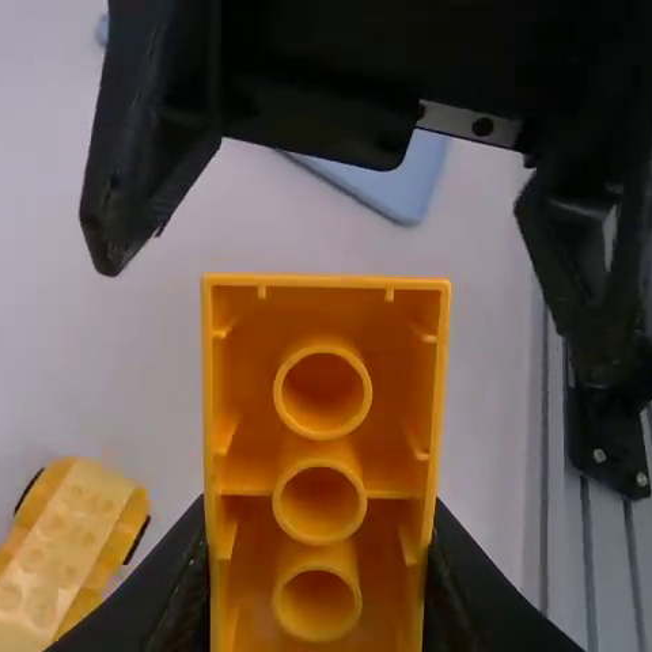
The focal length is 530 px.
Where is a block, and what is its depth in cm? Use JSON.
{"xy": [323, 455], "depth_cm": 7.9}
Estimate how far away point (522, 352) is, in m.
0.510
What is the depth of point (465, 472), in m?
0.402
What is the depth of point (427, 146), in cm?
62.9
